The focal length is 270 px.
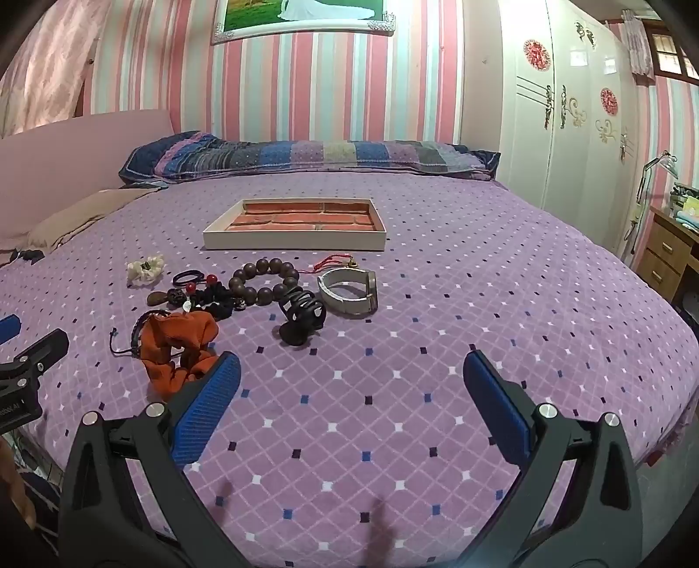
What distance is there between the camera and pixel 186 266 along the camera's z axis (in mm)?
389

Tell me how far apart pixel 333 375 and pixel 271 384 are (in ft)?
0.183

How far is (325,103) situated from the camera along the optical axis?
63.15 inches

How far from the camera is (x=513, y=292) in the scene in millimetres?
340

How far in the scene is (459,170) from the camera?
4.197 feet

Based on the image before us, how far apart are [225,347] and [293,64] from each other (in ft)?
6.541

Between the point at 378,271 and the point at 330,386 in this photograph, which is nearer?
the point at 330,386

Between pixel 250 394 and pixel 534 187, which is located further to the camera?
pixel 534 187

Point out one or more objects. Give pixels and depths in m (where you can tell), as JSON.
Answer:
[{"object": "white watch", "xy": [350, 292]}, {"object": "white wardrobe", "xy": [568, 109]}, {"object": "cream scrunchie", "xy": [144, 269], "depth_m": 0.319}, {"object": "wooden bead bracelet", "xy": [266, 280]}, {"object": "orange scrunchie", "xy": [179, 345], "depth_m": 0.176}]

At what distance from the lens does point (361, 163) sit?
1.235 meters

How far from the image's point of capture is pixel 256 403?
7.96 inches

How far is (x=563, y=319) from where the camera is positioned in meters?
0.278

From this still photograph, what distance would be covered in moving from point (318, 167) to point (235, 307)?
108.4 cm

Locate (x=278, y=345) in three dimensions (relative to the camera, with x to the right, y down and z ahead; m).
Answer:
(-0.069, 0.066, 0.254)

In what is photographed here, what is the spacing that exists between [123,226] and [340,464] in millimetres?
851

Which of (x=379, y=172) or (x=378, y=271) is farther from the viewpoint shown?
(x=379, y=172)

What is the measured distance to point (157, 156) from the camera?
3.992ft

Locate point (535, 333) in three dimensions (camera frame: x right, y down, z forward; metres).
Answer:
(0.222, 0.066, 0.260)
